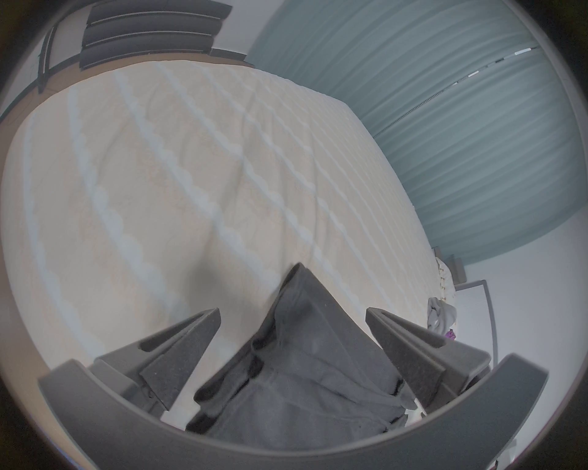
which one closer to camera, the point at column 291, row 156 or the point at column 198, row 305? point at column 198, row 305
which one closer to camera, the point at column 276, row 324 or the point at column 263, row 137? point at column 276, row 324
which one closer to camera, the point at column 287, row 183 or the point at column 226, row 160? point at column 226, row 160
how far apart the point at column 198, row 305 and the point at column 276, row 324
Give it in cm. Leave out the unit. 7.1
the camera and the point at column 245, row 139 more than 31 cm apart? No
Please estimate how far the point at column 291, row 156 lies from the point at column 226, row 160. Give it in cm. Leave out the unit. 11.8
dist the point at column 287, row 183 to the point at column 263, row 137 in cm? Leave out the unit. 8.8
